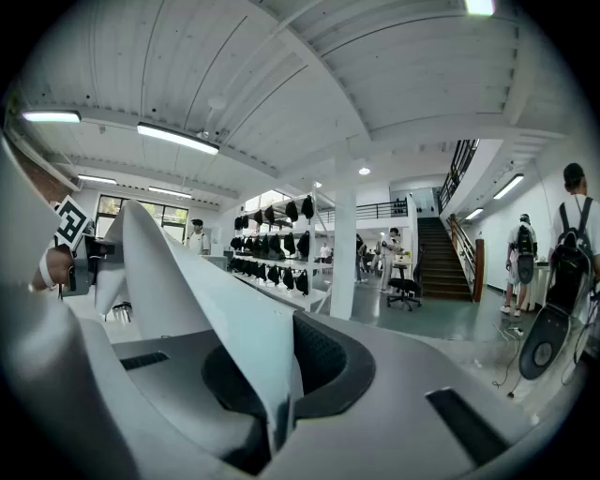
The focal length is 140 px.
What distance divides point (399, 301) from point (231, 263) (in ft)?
11.015

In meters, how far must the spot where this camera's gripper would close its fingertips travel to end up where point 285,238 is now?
1.558

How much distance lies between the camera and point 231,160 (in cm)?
212.6

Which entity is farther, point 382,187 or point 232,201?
point 382,187

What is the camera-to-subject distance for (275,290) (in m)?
1.857

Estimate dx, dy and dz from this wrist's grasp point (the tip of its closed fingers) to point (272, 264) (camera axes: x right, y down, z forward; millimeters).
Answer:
(-343, 264, 1785)

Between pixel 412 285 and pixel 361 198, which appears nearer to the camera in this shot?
pixel 412 285

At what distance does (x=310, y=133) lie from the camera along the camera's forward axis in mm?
1752

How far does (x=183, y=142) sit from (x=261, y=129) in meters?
1.067

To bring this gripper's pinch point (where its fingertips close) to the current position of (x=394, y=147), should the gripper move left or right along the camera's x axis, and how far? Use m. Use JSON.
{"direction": "right", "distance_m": 1.280}

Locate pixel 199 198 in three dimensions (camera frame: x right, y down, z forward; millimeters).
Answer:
(-3519, -1537, 4355)

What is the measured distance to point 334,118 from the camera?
144.3 centimetres

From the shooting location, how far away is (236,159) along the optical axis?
6.941 ft

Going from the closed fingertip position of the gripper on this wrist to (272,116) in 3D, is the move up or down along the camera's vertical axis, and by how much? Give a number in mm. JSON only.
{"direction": "up", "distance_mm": 1647}

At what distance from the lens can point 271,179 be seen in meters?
2.833

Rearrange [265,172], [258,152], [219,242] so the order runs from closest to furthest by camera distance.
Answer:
1. [258,152]
2. [265,172]
3. [219,242]

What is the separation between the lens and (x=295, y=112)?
4.592 feet

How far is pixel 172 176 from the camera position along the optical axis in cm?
259.5

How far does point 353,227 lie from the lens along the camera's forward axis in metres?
1.767

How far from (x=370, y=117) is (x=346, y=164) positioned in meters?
0.697

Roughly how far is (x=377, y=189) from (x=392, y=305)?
625.3 centimetres

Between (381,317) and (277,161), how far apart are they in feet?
10.260

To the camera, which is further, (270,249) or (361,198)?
(361,198)

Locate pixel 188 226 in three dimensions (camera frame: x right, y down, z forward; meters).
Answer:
(-3.926, -0.542, 4.370)

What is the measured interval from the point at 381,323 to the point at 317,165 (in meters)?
2.524

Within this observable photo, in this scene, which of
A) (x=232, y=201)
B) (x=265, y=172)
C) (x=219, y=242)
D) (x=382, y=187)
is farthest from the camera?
(x=382, y=187)

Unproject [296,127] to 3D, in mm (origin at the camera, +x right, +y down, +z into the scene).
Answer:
(-21, -1561, 1652)
